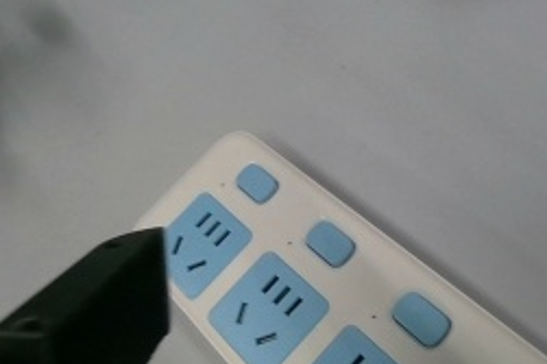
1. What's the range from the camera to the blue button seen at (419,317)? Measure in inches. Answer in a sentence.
The depth of the blue button seen at (419,317) is 6.0 in.
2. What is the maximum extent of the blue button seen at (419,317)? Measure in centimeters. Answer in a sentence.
Measured along its longest side, the blue button seen at (419,317) is about 1.7 cm.
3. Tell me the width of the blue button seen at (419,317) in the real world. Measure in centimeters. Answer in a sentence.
Measured across, the blue button seen at (419,317) comes to 1.1 cm.
